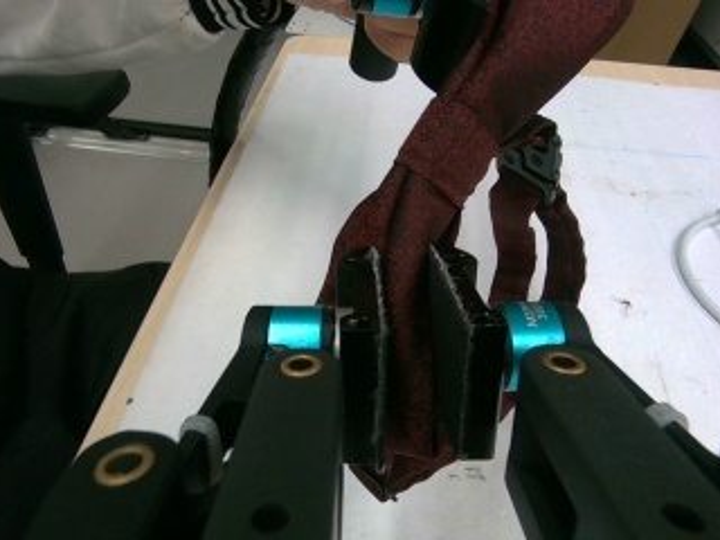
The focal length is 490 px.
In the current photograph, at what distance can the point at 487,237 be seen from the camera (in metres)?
0.322

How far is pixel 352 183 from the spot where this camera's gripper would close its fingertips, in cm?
25.2

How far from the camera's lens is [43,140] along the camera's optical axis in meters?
1.436

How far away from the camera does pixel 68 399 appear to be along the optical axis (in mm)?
347

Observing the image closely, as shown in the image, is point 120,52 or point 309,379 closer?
point 309,379

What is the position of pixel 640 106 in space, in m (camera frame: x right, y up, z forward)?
(0.262, 0.153, 0.460)

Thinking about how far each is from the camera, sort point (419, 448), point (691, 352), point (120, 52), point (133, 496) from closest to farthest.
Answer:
point (133, 496) < point (419, 448) < point (691, 352) < point (120, 52)

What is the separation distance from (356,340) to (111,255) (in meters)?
1.209

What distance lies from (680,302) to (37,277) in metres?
0.488

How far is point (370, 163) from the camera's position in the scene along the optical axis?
374 millimetres

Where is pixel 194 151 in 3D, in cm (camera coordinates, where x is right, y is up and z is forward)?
(-49.0, 35.0, 143.5)

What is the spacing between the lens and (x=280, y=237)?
31.3cm

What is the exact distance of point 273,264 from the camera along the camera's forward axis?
0.970 feet

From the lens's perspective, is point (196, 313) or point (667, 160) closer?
point (196, 313)

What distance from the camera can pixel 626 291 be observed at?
29.4 centimetres

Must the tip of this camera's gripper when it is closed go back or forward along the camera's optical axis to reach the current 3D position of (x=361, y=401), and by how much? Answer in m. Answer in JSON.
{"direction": "back", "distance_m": 0.034}

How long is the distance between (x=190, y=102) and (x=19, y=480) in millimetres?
1492

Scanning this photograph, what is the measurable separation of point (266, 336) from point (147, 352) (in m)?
0.193

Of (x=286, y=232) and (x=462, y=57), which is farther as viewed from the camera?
(x=286, y=232)

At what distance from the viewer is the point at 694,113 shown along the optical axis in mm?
456

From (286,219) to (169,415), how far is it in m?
0.147

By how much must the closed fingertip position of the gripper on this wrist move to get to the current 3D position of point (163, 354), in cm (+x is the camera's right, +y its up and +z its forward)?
(-10.8, -3.7, 13.6)

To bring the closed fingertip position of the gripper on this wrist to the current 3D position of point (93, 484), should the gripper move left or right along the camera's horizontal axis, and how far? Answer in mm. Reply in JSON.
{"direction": "left", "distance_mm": 34}

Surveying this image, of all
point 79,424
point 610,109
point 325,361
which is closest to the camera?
point 325,361

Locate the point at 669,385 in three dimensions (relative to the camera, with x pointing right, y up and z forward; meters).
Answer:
(0.158, -0.059, 0.251)

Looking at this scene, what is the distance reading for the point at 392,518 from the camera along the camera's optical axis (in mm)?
200

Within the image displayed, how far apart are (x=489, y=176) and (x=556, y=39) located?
0.968ft
